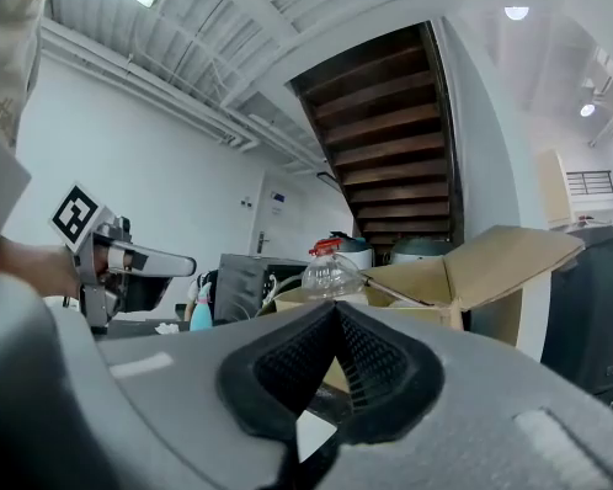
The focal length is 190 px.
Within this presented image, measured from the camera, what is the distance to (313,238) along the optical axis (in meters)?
3.474

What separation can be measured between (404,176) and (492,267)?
1556mm

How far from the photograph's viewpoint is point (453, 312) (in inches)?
10.47

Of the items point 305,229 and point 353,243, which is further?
point 305,229

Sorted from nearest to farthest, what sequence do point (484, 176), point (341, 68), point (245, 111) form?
1. point (484, 176)
2. point (341, 68)
3. point (245, 111)

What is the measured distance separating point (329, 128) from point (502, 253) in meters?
1.813

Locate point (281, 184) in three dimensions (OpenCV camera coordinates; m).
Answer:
(-0.424, -0.968, 2.899)

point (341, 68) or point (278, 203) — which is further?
point (278, 203)

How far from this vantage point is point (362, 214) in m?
2.253

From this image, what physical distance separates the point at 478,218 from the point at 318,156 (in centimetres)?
213.8

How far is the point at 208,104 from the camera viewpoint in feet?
5.882

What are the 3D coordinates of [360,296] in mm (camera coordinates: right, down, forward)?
(194, 195, 674)

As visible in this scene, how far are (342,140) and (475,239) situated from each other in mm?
1496

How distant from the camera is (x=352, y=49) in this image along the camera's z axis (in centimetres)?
92.1

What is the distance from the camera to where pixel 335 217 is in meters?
3.844

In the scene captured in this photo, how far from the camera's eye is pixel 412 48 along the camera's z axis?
2.307ft

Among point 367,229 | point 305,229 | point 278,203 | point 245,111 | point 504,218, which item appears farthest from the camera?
point 305,229

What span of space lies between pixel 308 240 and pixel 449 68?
310.3 cm

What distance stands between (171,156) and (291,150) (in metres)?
1.470

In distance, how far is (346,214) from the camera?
4.075m

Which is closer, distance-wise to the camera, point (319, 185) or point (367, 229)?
point (367, 229)

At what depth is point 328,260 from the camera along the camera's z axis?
28.02 inches

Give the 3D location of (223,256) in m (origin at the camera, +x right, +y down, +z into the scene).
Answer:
(-0.524, 0.082, 1.167)
